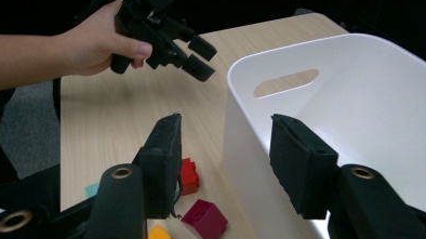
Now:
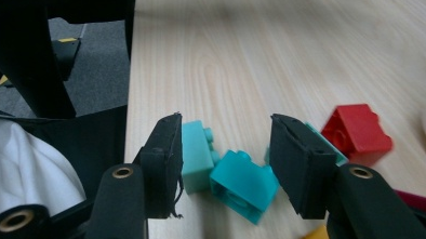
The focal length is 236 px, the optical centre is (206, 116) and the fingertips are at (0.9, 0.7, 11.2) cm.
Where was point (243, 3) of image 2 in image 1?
[140, 84]
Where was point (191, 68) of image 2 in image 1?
[103, 139]
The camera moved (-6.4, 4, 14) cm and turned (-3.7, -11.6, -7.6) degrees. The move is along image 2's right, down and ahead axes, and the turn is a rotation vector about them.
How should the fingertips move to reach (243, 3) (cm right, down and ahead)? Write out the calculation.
In image 1: (140, 84)
Lens distortion: small
With the camera's turn undone = (140, 84) rotated by (3.7, 11.6, 7.6) degrees = (194, 64)
Shift in y = 64 - 3 = 61 px
Pixels from centre = 64 - 116 = -52 px
Depth = (focal length × move down - pixels from centre × move ahead) / shift = (236 × 4 - (-52) × 14) / 61 = (944 - (-728)) / 61 = 1672 / 61 = 27.4 cm
Right of the camera = (x - centre x) × depth / focal length = (243 - 206) × 27.4 / 236 = 4.3 cm
Down from the camera = (y - centre y) × depth / focal length = (3 - 116) × 27.4 / 236 = -13.1 cm
From the fingertips = (right, down, depth) - fingertips = (4.3, -13.1, 27.4) - (0.9, 0.7, 11.2) = (3.4, -13.8, 16.2) cm
Would the fingertips close on that exact spot? no
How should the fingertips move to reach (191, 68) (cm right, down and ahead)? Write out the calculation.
In image 1: (103, 139)
Lens distortion: small
With the camera's turn undone = (103, 139) rotated by (3.7, 11.6, 7.6) degrees = (155, 113)
Shift in y = 113 - 68 = 45 px
Pixels from centre = 113 - 116 = -3 px
Depth = (focal length × move down - pixels from centre × move ahead) / shift = (236 × 4 - (-3) × 14) / 45 = (944 - (-42)) / 45 = 986 / 45 = 21.9 cm
Right of the camera = (x - centre x) × depth / focal length = (191 - 206) × 21.9 / 236 = -1.4 cm
Down from the camera = (y - centre y) × depth / focal length = (68 - 116) × 21.9 / 236 = -4.5 cm
From the fingertips = (right, down, depth) - fingertips = (-1.4, -4.5, 21.9) - (0.9, 0.7, 11.2) = (-2.3, -5.2, 10.7) cm
Would the fingertips close on that exact spot? no
